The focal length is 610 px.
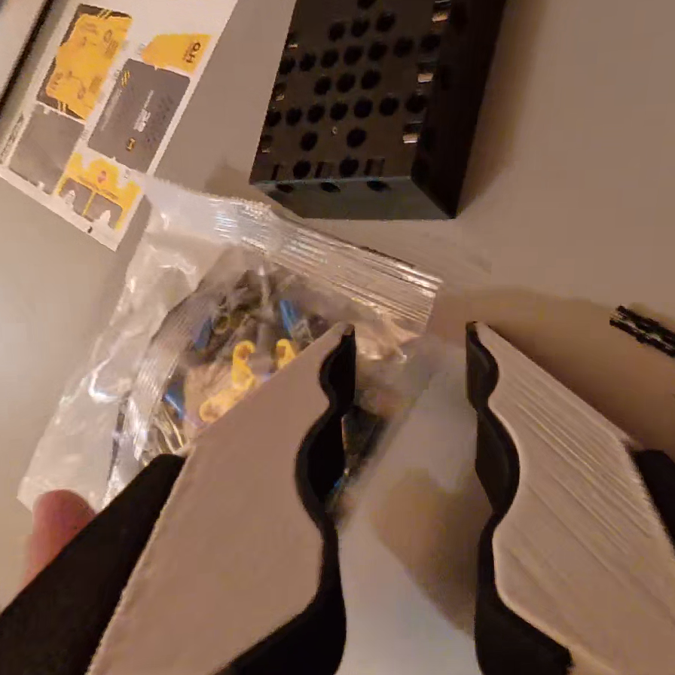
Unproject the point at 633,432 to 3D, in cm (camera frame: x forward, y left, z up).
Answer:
(12.5, -6.6, -2.2)

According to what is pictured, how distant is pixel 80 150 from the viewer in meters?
0.297

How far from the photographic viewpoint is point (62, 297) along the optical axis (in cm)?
27.5

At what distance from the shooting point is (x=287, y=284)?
18.6cm

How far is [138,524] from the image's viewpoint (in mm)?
84

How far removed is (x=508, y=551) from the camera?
0.242 ft

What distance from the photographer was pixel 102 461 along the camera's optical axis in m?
0.224

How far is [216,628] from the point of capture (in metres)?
0.068

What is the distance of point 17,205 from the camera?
0.317m

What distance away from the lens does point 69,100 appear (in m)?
0.314

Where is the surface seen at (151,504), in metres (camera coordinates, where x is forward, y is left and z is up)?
(0.087, 0.025, -0.024)
